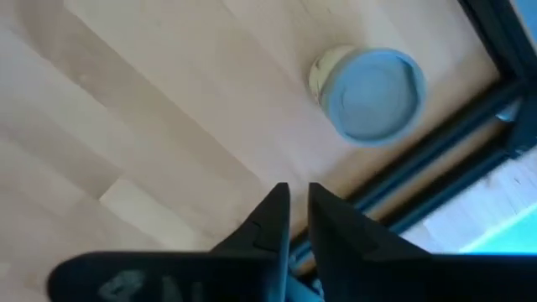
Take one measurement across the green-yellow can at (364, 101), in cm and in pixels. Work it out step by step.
True size ≈ 6.3 cm
Opposite edges: (361, 143), (369, 49)
Size in the image = √((369 - 361)² + (143 - 49)²) = 94 px
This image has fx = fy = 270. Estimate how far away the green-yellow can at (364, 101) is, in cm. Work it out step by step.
Depth = focal length · true size / size in the image = 270 · 6.3 / 94 = 18.1 cm
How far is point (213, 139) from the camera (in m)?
0.272
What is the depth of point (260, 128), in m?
0.270
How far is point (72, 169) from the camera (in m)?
0.275
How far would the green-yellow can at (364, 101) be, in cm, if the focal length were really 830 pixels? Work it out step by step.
Depth = focal length · true size / size in the image = 830 · 6.3 / 94 = 55.6 cm
